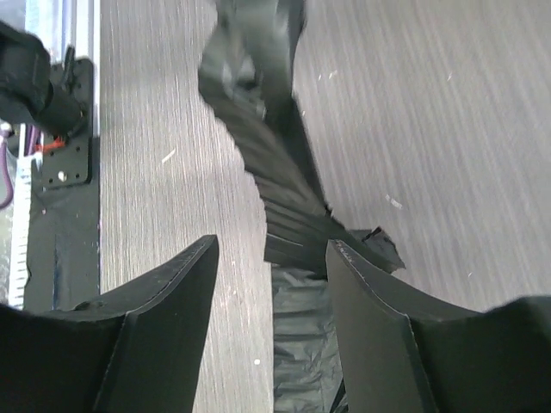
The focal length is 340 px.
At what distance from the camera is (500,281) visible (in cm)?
35.8

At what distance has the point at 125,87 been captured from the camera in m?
0.485

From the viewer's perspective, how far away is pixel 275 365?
1.212 ft

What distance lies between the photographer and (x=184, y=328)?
0.327ft

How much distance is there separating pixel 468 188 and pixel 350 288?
34.7cm

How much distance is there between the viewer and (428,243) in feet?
1.238

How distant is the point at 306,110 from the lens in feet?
1.431

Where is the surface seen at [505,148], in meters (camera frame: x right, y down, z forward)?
(0.267, -0.067, 0.389)

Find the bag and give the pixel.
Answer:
(280, 189)

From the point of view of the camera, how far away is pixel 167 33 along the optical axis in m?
0.497

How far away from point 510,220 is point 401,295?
1.205ft

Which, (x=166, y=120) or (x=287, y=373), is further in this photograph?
(x=166, y=120)

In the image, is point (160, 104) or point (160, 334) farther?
point (160, 104)

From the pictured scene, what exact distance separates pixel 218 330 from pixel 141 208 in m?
0.184

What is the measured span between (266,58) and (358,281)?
7.4cm

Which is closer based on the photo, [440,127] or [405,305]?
[405,305]

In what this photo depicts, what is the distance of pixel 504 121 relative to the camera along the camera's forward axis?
396 mm

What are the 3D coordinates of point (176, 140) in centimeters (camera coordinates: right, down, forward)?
(-13.4, -8.8, 45.3)
